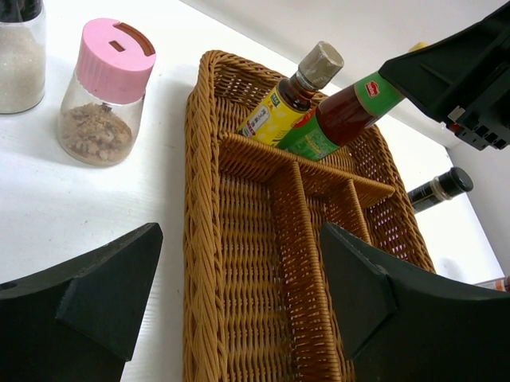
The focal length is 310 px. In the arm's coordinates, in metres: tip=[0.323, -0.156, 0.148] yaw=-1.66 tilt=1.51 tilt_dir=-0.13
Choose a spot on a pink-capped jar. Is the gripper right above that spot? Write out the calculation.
Pink-capped jar: pixel (106, 93)
Where the gripper would land: (151, 299)
Error right in the picture ~ -0.079 m
Error up in the picture ~ 0.103 m
Picture right, in the arm's axes = (cos(yaw), sin(yaw)) = (cos(-1.66), sin(-1.66)) = (-0.089, -0.996)
Picture up, in the arm's axes = (-sin(yaw), cos(yaw)) = (0.996, -0.089)
Move = error right * picture right + error up * picture up = -0.079 * (-0.089, -0.996) + 0.103 * (0.996, -0.089) = (0.110, 0.070) m
Goal = tip + move = (0.323, -0.156) + (0.110, 0.070) = (0.433, -0.086) m
Distance to move = sqrt(0.110**2 + 0.070**2) = 0.130 m
Lined up (within 0.02 m)? 0.130 >= 0.02, so no
